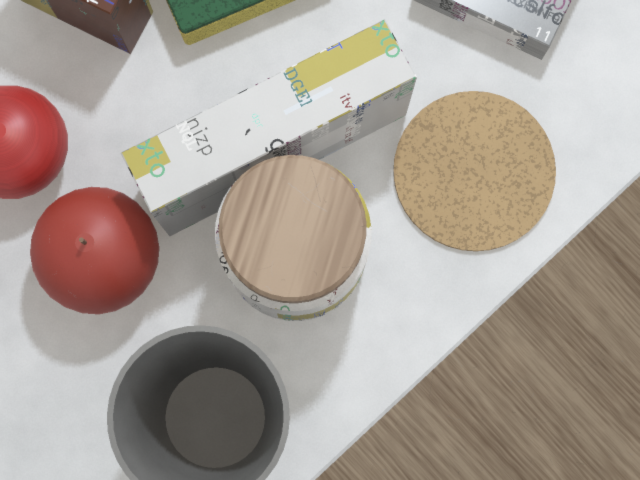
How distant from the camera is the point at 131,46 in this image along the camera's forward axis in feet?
2.502

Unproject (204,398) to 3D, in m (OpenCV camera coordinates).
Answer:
(-0.066, 0.090, 0.738)

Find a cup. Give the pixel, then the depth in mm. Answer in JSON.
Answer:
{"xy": [198, 408], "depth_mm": 737}

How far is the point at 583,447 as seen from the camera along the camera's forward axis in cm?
140.0

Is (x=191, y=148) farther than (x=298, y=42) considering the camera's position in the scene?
No

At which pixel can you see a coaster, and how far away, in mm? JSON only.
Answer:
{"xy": [474, 171], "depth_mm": 757}

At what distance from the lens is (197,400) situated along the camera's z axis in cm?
73.8

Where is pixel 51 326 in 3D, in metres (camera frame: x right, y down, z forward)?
(-0.154, 0.050, 0.748)

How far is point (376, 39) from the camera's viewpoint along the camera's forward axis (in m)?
0.682

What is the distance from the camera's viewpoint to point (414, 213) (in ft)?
2.471

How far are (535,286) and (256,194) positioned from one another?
81.1 cm

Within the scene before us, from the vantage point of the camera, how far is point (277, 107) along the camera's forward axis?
677mm

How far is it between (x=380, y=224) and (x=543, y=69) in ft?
0.440

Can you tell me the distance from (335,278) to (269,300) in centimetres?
3.9

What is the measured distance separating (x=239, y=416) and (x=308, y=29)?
0.231m

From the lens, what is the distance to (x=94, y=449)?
738mm

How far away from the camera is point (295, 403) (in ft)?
2.434

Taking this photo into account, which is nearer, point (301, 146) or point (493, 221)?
point (301, 146)
